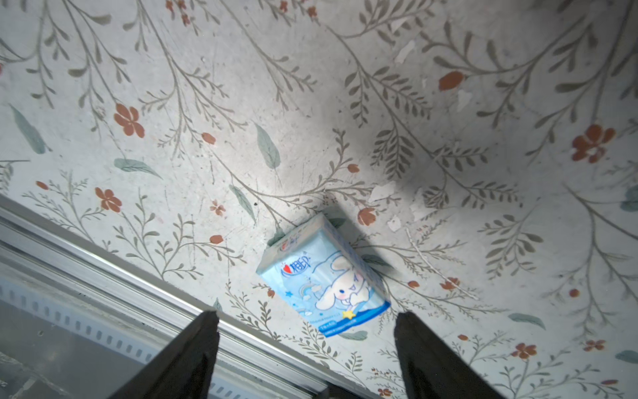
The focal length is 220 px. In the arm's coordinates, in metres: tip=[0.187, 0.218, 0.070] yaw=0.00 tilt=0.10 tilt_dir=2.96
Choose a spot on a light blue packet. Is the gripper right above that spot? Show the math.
Light blue packet: pixel (322, 276)
Where the gripper would land: (317, 261)
Error right in the image ≈ 0.003 m
Error up in the image ≈ -0.010 m
Image right, in the arm's axes = (cos(yaw), sin(yaw)) = (cos(0.00), sin(0.00)) = (1.000, 0.000)
Image up, in the arm's axes = (-sin(yaw), cos(yaw)) = (0.000, 1.000)
Move = error right * image right + error up * image up = 0.003 * (1.000, 0.000) + (-0.010) * (0.000, 1.000) = (0.003, -0.010) m
Target = tip + move = (0.187, 0.218) + (0.003, -0.010) = (0.190, 0.208) m
Distance to move = sqrt(0.003^2 + (-0.010)^2) = 0.010 m
Lined up (within 0.02 m)? 0.010 < 0.02, so yes
